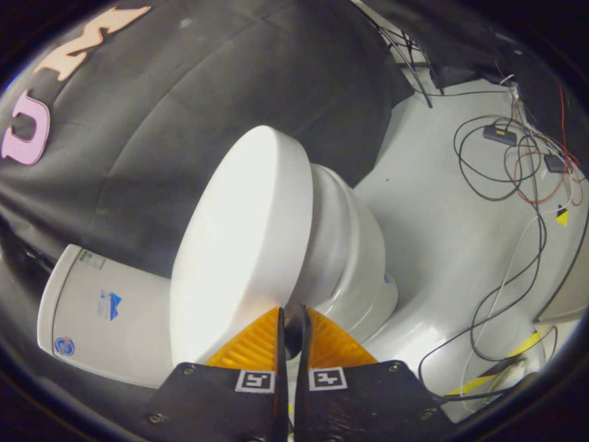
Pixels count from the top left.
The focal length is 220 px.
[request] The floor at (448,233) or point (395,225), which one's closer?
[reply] the floor at (448,233)
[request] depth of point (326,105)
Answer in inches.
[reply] 21.6 inches
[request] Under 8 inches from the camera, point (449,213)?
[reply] nope
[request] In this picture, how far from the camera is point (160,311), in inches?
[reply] 14.7 inches
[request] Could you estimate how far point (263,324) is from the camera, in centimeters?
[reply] 11.3 centimeters
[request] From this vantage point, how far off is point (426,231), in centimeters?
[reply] 46.2 centimeters
